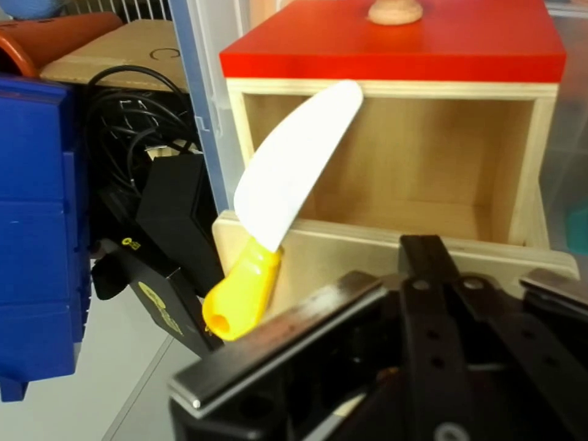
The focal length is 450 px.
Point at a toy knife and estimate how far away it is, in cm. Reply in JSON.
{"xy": [297, 166], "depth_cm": 15.9}
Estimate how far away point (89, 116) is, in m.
0.468
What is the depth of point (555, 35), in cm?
15.0
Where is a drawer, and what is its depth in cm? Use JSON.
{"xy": [418, 166], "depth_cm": 26.3}
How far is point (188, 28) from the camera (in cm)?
26.2
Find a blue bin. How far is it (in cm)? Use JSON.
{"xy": [10, 233], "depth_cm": 44.4}
